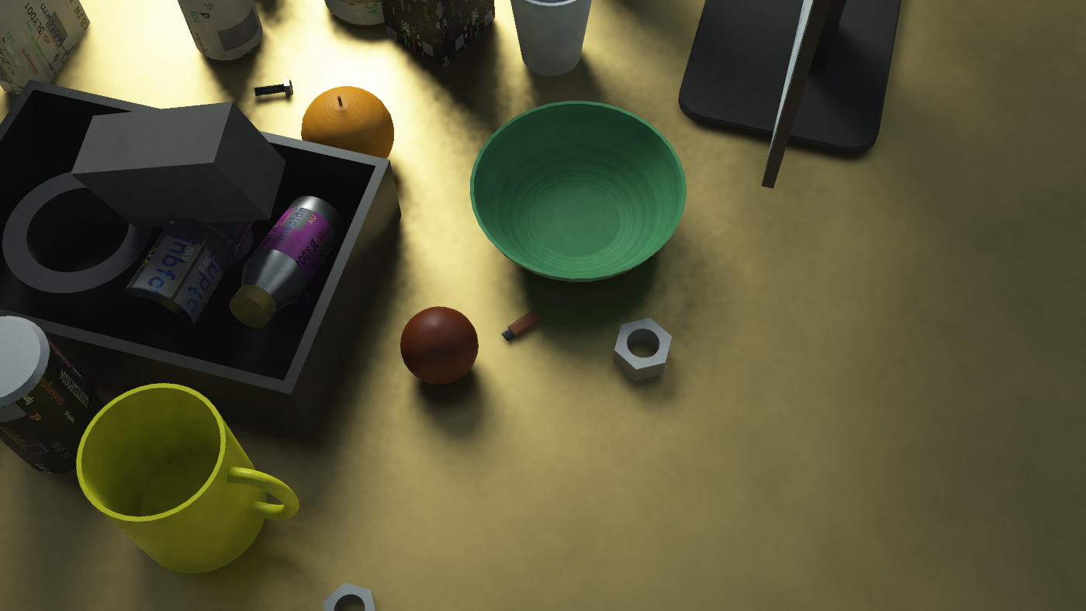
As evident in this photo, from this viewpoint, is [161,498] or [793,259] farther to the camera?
[793,259]

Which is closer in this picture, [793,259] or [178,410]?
[178,410]

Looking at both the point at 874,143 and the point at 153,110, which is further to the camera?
the point at 874,143

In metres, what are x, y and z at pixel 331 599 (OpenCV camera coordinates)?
(-0.139, 0.194, 0.725)

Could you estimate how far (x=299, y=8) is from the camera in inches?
39.49

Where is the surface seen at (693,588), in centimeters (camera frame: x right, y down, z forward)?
(10.1, 19.1, 74.4)

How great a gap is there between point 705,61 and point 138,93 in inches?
19.40

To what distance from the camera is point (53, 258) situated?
87.0 cm

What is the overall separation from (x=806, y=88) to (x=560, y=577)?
0.469m

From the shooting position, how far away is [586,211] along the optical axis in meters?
0.888

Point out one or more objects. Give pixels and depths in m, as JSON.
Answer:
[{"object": "block", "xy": [181, 165], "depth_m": 0.737}, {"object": "nut", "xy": [648, 336], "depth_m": 0.825}]

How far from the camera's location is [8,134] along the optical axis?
84.5cm

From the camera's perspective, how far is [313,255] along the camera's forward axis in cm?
81.8

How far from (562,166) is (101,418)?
1.335ft

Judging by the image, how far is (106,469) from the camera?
71.1cm

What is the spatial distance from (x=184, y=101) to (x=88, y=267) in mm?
175

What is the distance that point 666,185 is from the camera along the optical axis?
0.865 metres

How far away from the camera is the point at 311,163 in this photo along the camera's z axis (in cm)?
84.5
